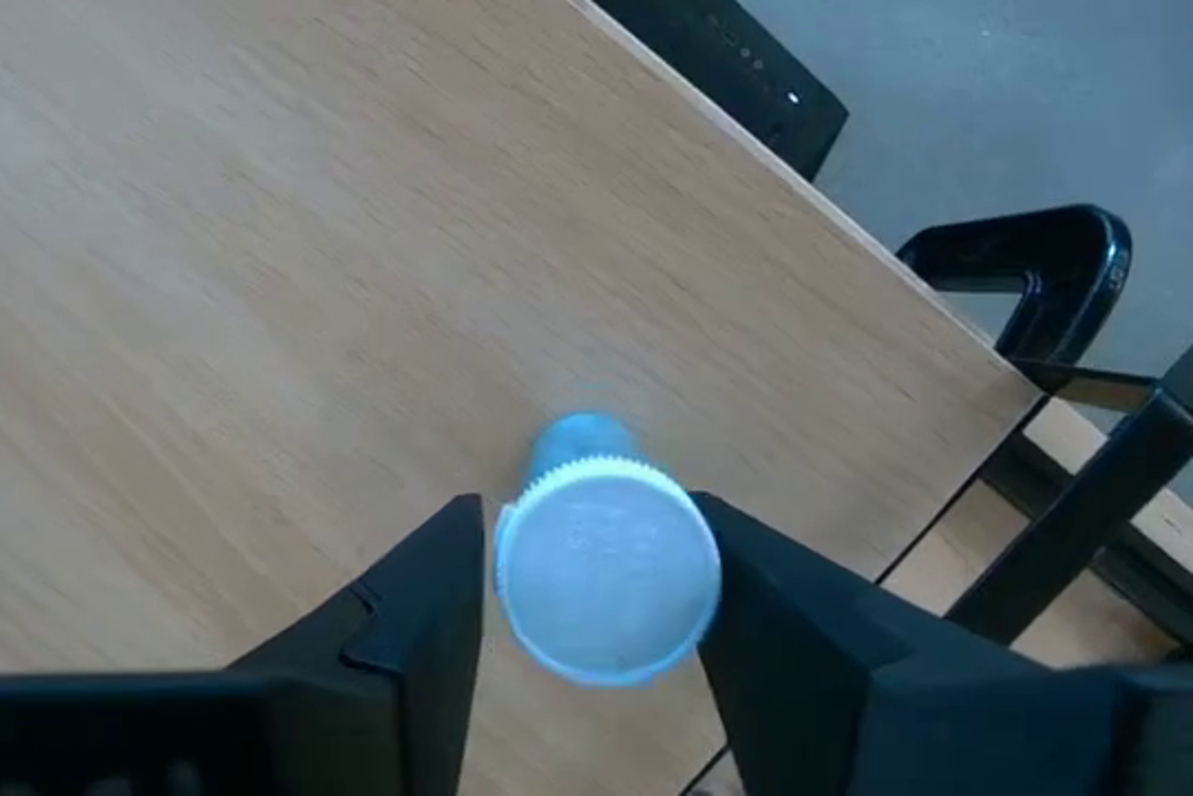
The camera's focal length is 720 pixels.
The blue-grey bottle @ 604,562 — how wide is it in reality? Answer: 2.7cm wide.
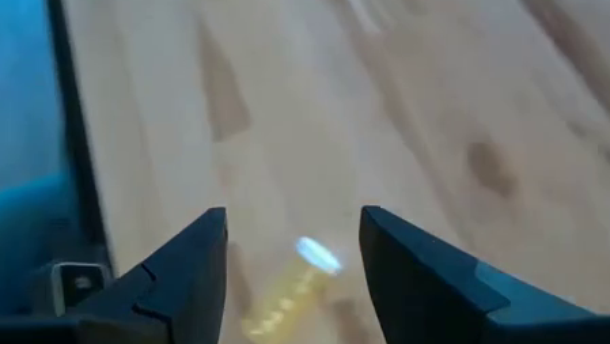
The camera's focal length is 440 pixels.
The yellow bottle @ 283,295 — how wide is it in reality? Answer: 2.6cm wide.
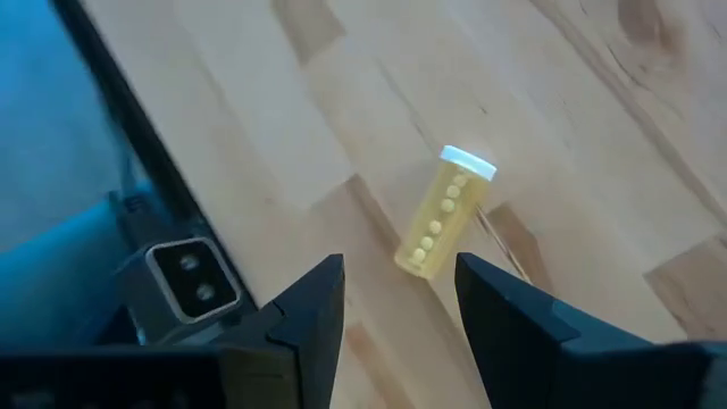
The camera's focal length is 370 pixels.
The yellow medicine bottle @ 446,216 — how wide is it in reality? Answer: 2.6cm wide.
